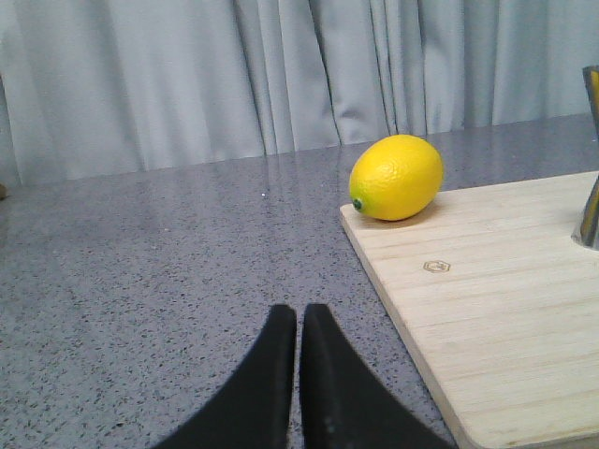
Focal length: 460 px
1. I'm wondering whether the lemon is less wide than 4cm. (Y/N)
N
